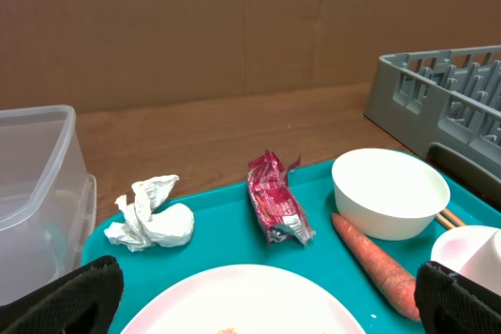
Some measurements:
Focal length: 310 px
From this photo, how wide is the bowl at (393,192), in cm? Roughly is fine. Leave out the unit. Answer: 11
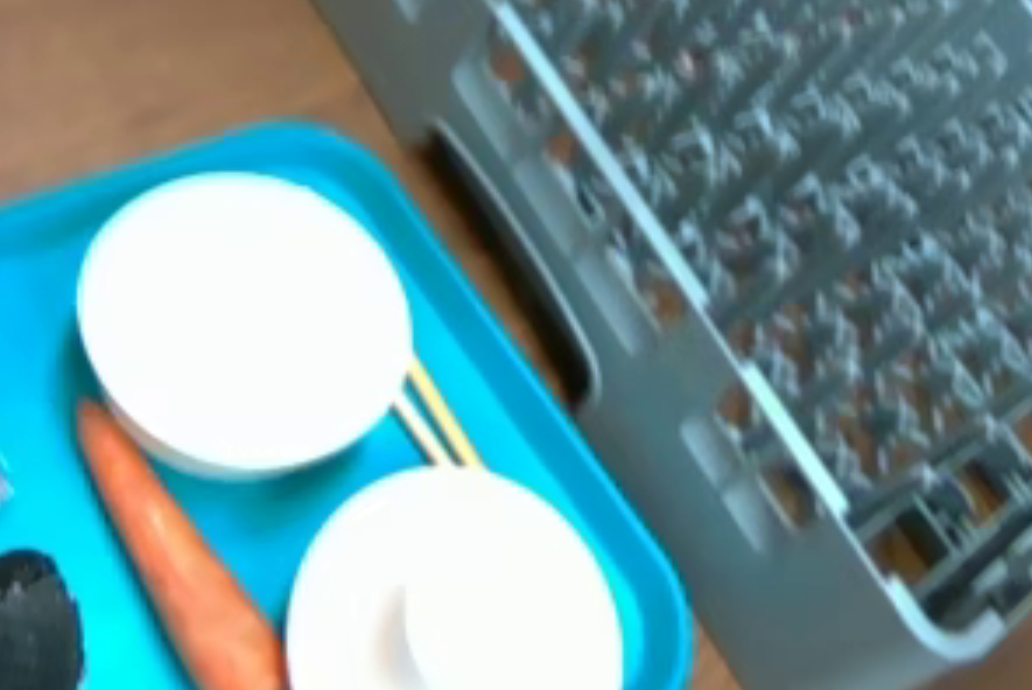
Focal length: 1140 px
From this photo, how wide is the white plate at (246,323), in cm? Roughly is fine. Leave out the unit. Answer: 12
